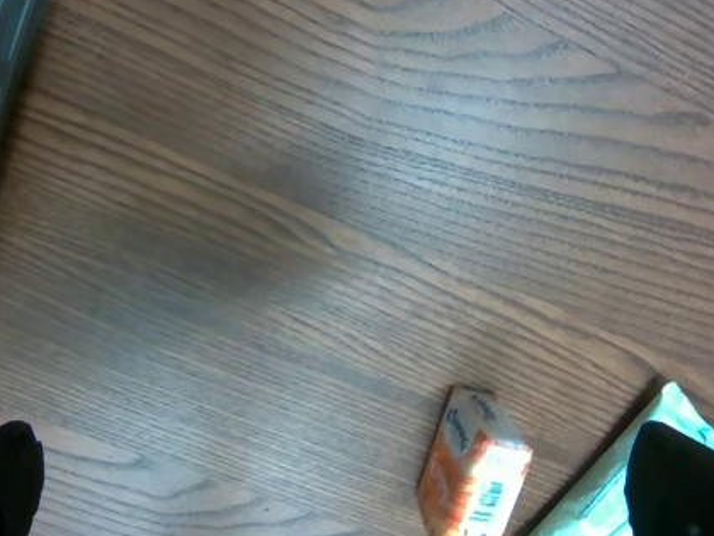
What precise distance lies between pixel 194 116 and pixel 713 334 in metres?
0.299

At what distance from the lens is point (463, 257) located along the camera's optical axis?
28.7 cm

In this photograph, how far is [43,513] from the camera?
0.300m

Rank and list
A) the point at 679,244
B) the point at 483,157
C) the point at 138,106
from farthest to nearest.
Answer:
the point at 679,244, the point at 483,157, the point at 138,106

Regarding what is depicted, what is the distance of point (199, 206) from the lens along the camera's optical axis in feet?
0.867

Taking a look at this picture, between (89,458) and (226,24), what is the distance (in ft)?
0.776

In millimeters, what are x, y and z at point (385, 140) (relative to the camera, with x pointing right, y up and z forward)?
(13, 61, 267)

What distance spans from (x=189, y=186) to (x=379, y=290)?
0.354 feet

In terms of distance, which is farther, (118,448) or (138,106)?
(118,448)

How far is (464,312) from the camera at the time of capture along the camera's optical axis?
0.295 m

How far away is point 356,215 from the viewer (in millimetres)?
275

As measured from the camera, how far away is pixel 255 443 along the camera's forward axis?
302 mm

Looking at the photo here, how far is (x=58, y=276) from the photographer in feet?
0.871

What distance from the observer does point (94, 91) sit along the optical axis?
9.64 inches

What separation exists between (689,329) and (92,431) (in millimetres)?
330

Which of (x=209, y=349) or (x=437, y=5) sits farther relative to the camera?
(x=209, y=349)

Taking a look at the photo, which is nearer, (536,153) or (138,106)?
(138,106)

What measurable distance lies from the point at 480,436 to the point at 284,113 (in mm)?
177

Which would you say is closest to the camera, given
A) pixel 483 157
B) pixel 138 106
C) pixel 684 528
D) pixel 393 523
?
pixel 684 528

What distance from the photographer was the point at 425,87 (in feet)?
0.860

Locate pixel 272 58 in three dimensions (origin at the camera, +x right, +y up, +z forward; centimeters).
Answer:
(-3.9, 9.6, 25.1)

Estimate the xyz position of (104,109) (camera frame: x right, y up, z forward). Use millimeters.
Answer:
(-117, 73, 248)

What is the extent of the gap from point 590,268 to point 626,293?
26 mm
